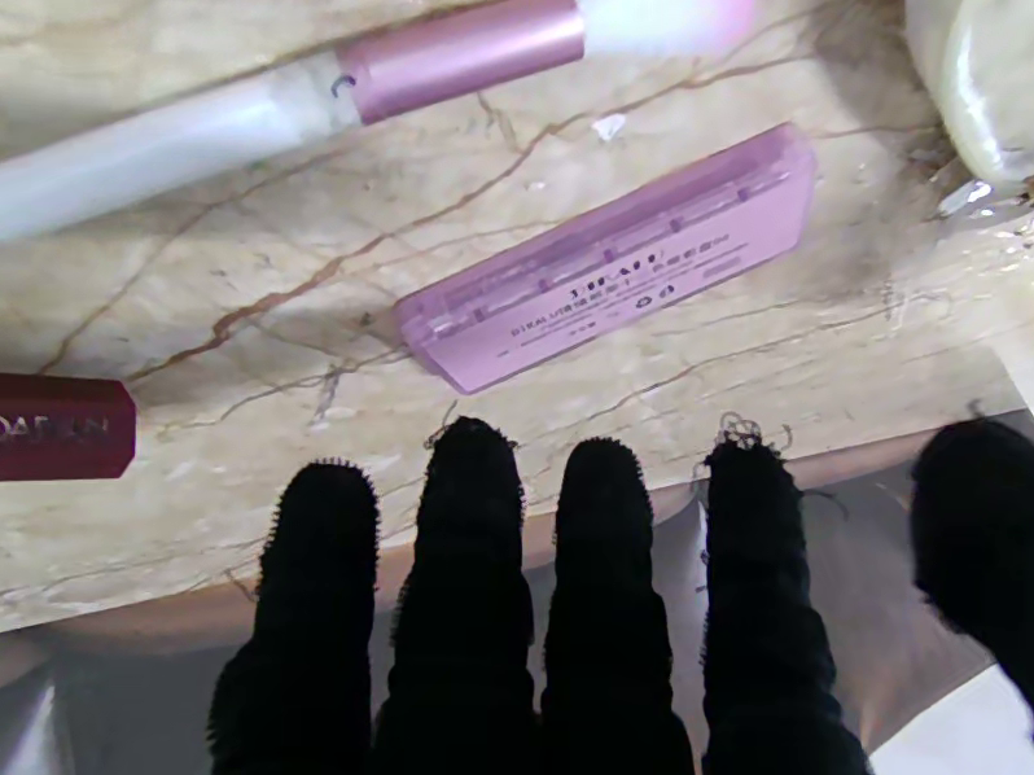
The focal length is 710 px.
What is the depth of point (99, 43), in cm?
10.6
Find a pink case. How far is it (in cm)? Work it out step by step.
Pixel: (682, 235)
Opposite edges: (414, 353), (813, 176)
Size in pixels = sqrt((813 - 414)**2 + (353 - 176)**2) = 436 px
True size ~ 12.2 cm
Depth = focal length * true size / size in pixels = 710 * 12.2 / 436 = 19.9 cm
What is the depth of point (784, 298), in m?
0.290
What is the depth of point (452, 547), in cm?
10.4
